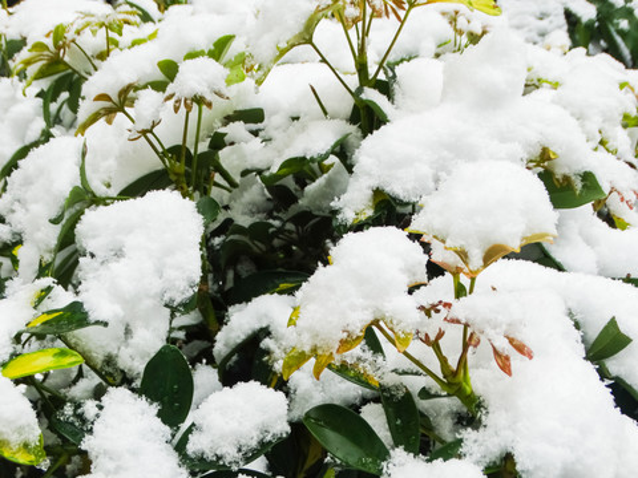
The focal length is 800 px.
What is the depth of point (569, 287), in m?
0.839
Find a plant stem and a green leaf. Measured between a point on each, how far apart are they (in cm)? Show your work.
Plant stem: at (196, 145), depth ≈ 93.8 cm
Green leaf: at (169, 384), depth ≈ 78.9 cm
Difference in the image plane ≈ 25.3 cm
Depth difference = 93.8 − 78.9 = 14.9 cm
Straight-line distance = √(difference in the image plane² + depth difference²) = √(25.3² + 14.9²) = 29.4 cm
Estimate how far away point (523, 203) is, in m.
0.714
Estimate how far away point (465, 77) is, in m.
0.920
